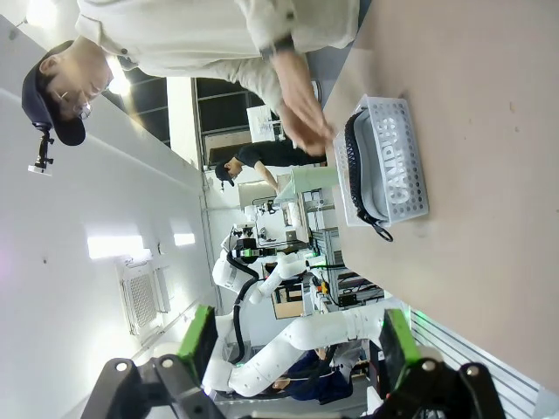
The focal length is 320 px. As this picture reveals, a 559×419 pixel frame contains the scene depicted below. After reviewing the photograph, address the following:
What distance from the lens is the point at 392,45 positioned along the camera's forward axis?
513mm

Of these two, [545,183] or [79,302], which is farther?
[79,302]

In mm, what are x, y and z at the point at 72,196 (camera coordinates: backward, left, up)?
(-2672, 1976, 221)

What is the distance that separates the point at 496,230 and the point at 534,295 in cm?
10.4

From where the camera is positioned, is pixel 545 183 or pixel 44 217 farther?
pixel 44 217

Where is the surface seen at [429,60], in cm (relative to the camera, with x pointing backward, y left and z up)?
(-39.7, -23.1, 23.8)

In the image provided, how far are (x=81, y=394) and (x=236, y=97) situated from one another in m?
5.280

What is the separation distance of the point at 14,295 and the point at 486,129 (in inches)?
106.59

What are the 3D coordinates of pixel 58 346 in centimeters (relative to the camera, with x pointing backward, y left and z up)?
(-209.9, 181.9, -107.5)

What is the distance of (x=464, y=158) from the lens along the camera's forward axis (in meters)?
0.378

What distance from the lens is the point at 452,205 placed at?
0.443m

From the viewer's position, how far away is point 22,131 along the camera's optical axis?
2029mm

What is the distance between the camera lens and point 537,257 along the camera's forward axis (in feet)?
0.867

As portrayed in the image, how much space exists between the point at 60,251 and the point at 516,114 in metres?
3.091

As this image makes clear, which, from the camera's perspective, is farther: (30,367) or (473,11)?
(30,367)

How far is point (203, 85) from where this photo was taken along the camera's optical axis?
5574mm

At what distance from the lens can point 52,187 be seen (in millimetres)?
2408

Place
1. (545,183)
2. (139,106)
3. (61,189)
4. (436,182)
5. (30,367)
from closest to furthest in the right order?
(545,183) < (436,182) < (30,367) < (61,189) < (139,106)

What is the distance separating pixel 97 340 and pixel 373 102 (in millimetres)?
3194

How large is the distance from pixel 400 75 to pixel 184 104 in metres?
5.483

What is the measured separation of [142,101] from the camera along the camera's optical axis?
526.6 cm

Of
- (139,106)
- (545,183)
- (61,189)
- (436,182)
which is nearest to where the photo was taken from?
(545,183)

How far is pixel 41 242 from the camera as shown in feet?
7.160
